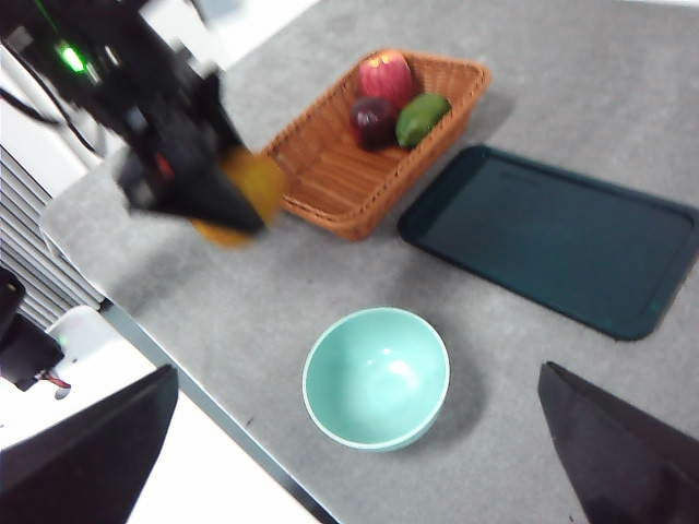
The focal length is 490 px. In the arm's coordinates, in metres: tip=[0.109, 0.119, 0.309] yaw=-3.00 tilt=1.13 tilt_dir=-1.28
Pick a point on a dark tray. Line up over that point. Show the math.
Dark tray: at (552, 238)
Spot straight below the gripper: below the picture
Offset right in the picture ~ 0.118 m
Offset up in the picture ~ 0.286 m
Picture right, in the arm's axes = (cos(yaw), sin(yaw)) = (cos(-3.00), sin(-3.00)) = (-0.990, -0.141)
Picture up, in the arm's axes = (-sin(yaw), cos(yaw)) = (0.141, -0.990)
Move = offset right * picture right + offset up * picture up = 0.118 * (-0.990, -0.141) + 0.286 * (0.141, -0.990) = (-0.076, -0.300) m
New position = tip + move = (0.109, 0.119) + (-0.076, -0.300) = (0.033, -0.181) m
Length of the move = sqrt((-0.076)**2 + (-0.300)**2) = 0.309 m
Lined up before the move (within 0.02 m)? 0.309 >= 0.02, so no
